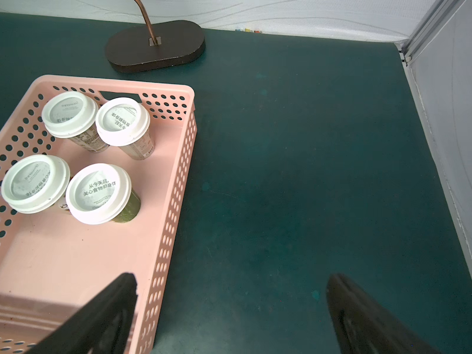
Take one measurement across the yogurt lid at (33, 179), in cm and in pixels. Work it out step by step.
Physical span ≈ 7.1 cm
Edge pixels: (18, 162), (54, 202)
Span in the image = sqrt((54 - 18)^2 + (202 - 162)^2) = 54 px
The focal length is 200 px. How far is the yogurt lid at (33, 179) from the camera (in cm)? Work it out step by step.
Distance from the camera = focal length * physical span / span in the image = 200 * 7.1 / 54 = 26.3 cm
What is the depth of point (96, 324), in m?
0.073
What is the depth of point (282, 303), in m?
0.262
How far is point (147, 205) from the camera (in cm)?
31.4
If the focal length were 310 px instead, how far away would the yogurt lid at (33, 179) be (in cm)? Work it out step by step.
Distance from the camera = focal length * physical span / span in the image = 310 * 7.1 / 54 = 40.8 cm
